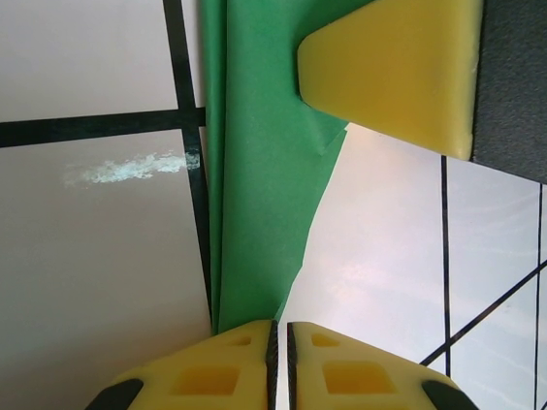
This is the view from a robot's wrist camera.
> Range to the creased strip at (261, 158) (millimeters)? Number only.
86
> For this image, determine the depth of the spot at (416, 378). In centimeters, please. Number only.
6.5
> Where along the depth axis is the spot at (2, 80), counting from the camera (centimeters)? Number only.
6.0
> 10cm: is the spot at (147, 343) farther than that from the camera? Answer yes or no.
No
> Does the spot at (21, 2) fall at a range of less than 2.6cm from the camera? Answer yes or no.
No
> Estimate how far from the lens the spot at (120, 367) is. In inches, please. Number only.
3.0
